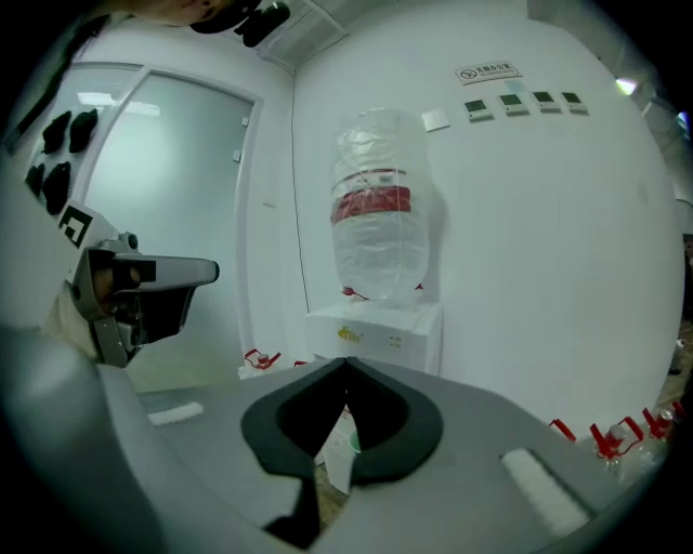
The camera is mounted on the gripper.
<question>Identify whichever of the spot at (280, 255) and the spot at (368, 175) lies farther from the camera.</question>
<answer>The spot at (280, 255).</answer>
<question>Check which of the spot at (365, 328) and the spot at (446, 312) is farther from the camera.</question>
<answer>The spot at (446, 312).</answer>
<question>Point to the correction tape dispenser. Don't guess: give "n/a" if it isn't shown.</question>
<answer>n/a</answer>
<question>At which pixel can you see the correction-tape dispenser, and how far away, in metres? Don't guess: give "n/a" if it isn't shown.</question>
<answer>n/a</answer>
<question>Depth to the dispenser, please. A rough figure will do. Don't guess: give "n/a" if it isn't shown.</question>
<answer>0.30 metres.</answer>
